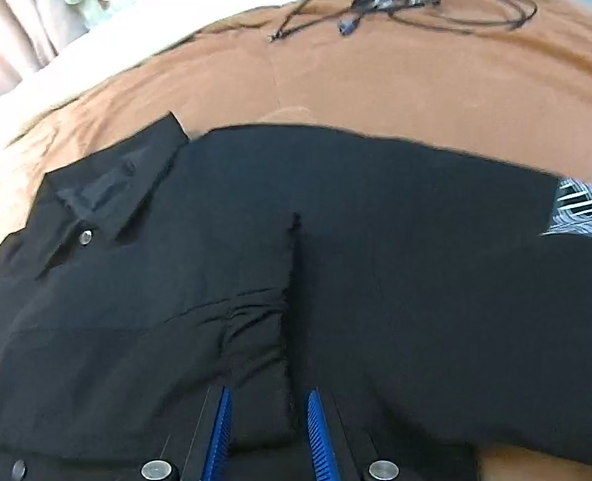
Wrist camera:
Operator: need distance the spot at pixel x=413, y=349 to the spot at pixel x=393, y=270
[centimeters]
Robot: ~4.3 cm
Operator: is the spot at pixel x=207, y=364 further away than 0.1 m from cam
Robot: yes
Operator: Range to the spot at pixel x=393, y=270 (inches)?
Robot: ~7.3 in
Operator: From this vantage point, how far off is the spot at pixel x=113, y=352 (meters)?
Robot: ~0.189 m
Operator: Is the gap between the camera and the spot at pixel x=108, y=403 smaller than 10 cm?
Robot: no
